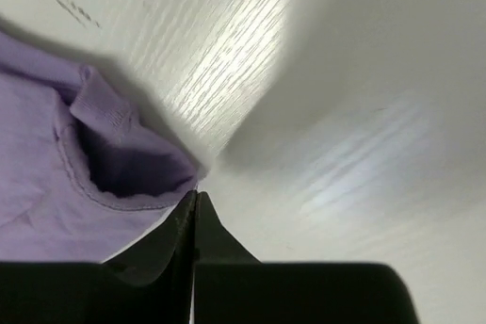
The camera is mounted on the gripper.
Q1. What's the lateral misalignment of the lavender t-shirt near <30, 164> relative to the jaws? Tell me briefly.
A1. Maybe 8.9 cm left.

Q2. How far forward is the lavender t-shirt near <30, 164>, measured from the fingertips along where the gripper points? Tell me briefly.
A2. Roughly 3.7 cm ahead of the tips.

